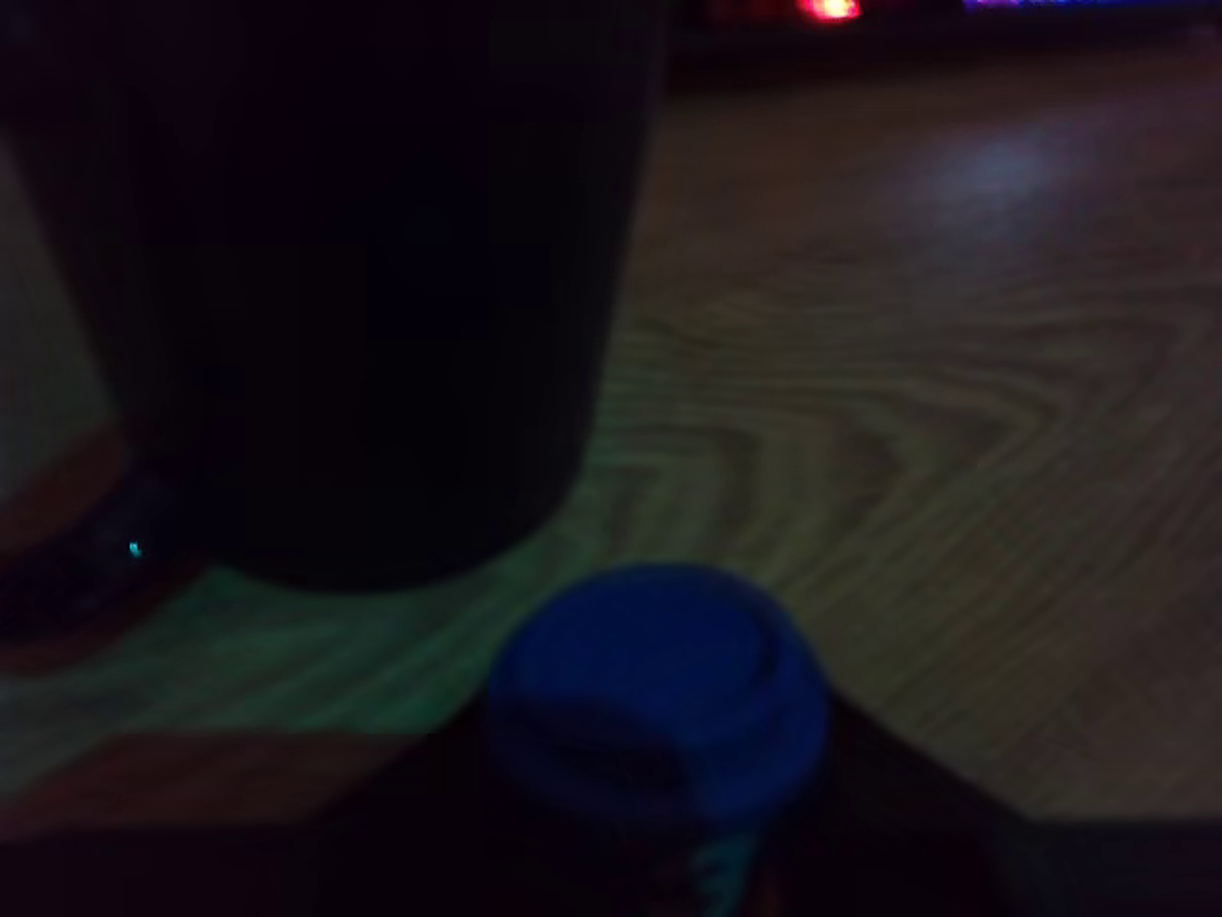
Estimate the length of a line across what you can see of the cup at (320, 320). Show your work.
Actual size ≈ 6.9 cm
Endpoints: (81, 320), (610, 320)
Size in the image = 610 - 81 = 529 px
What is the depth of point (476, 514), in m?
0.133
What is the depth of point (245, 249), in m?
0.089
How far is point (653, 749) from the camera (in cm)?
8.1
